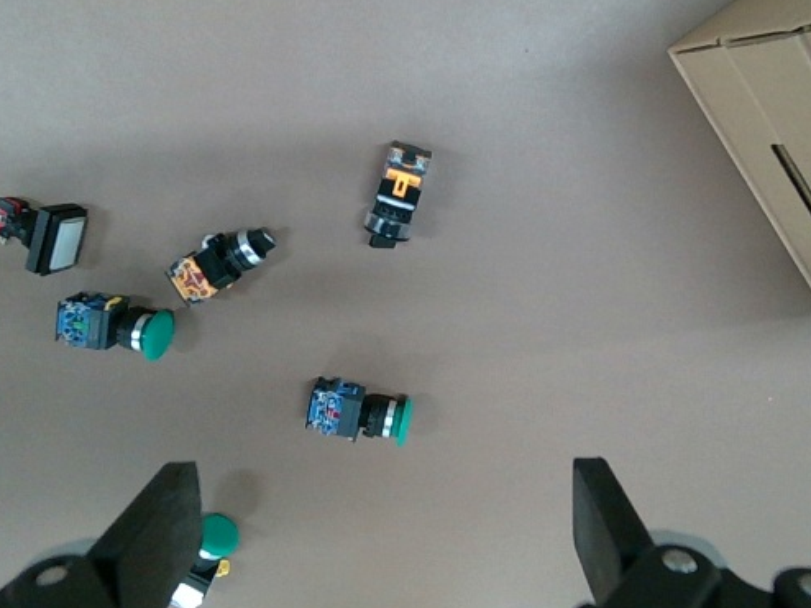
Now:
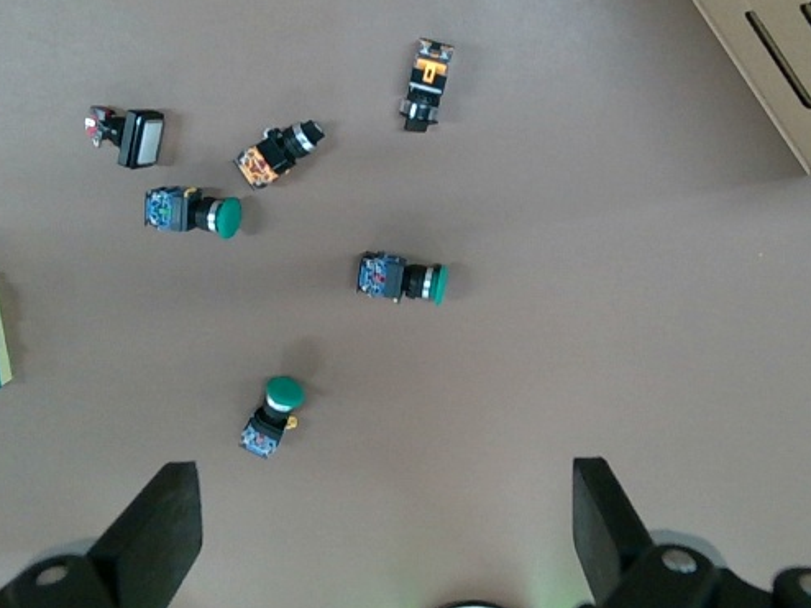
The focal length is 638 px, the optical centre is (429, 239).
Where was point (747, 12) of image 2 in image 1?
[775, 144]
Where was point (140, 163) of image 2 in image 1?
[53, 268]
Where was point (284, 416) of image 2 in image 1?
[215, 563]
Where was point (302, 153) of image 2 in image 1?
[248, 267]
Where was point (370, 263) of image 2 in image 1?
[322, 396]
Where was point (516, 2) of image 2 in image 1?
[505, 106]
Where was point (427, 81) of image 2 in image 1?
[398, 194]
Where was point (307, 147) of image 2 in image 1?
[254, 260]
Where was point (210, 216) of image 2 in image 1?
[135, 333]
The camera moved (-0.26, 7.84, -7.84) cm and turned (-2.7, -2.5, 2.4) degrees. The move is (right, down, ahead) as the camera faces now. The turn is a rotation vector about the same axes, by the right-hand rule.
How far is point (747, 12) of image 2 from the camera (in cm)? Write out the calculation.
Same point in image 1: (775, 144)
Lens distortion: small
With the camera's turn undone = (775, 144) rotated by (2.7, 2.5, -2.4) degrees = (810, 95)
Shift in y = 95 − 12 = 83 px
Pixels from centre = 95 − 239 = -144 px
Depth = (focal length × move down − pixels from centre × move ahead) / shift = (638 × 7.84 − (-144) × (-7.84)) / 83 = (5001.92 − 1128.96) / 83 = 3872.96 / 83 = 46.7 cm
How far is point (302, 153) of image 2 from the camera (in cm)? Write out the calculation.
Same point in image 1: (248, 267)
Lens distortion: small
With the camera's turn undone = (248, 267) rotated by (2.7, 2.5, -2.4) degrees = (279, 244)
Shift in y = 244 − 153 = 91 px
Pixels from centre = 244 − 239 = 5 px
Depth = (focal length × move down − pixels from centre × move ahead) / shift = (638 × 7.84 − 5 × (-7.84)) / 91 = (5001.92 − (-39.2)) / 91 = 5041.12 / 91 = 55.4 cm
